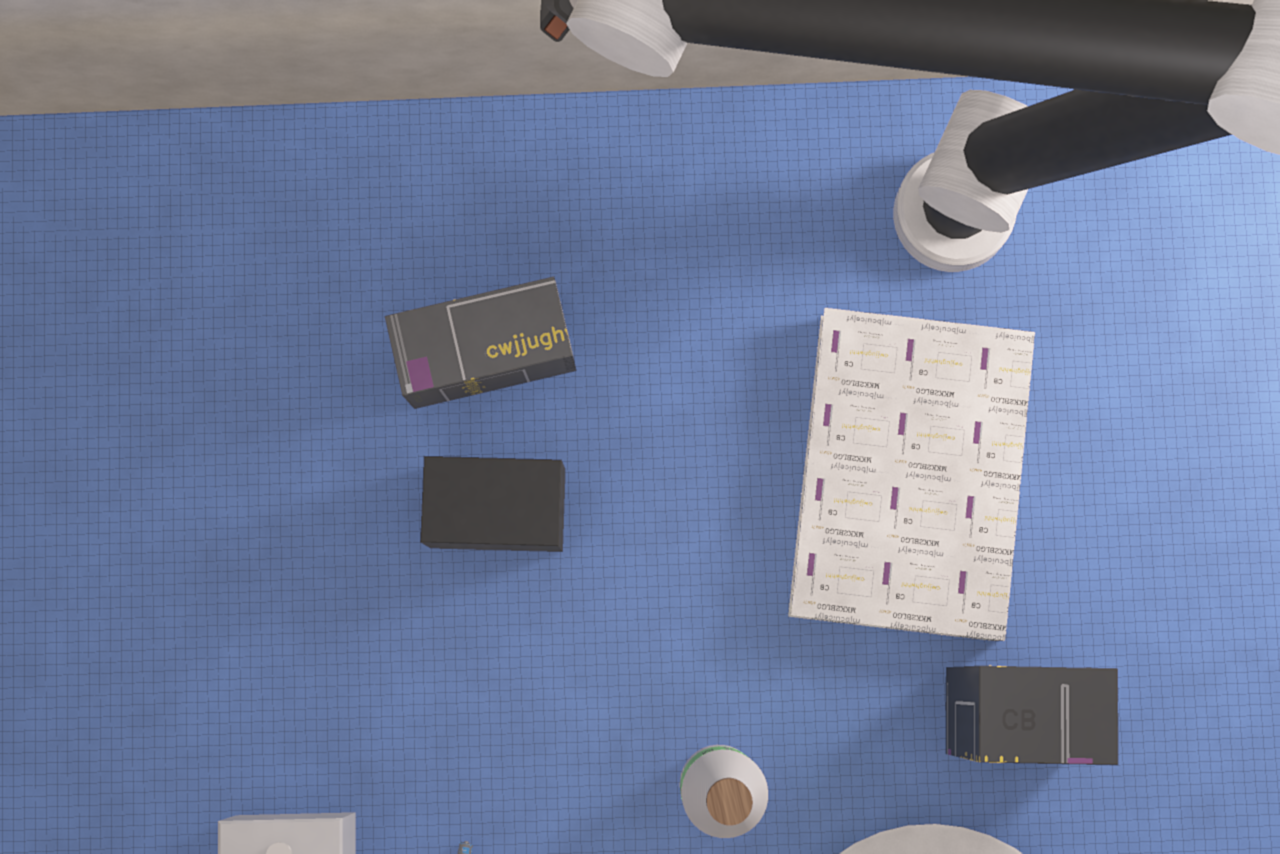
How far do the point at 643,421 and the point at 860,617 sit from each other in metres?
0.227

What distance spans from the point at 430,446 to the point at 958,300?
0.428 m

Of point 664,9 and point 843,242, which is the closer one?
point 664,9

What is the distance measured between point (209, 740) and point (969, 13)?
826mm

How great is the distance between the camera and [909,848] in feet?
5.054

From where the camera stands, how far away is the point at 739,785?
1336mm

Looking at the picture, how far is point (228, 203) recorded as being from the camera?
1622 millimetres

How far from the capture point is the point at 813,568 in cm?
154.9

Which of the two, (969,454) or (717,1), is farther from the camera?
(969,454)

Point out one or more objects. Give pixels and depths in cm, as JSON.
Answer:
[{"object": "box", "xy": [480, 343], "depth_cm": 152.8}]

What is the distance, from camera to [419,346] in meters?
1.528

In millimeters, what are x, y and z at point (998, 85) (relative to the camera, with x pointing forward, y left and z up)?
(1629, -285, 271)

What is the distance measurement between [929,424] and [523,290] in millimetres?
324

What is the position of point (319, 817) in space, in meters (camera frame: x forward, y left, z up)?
(1.510, 0.236, -0.287)

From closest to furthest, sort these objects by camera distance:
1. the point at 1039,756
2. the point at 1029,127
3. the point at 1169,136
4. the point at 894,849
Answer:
the point at 1169,136
the point at 1029,127
the point at 1039,756
the point at 894,849

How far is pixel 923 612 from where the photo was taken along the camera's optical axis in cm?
154.4

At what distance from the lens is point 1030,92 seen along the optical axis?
64.11 inches

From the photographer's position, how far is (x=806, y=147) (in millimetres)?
1624
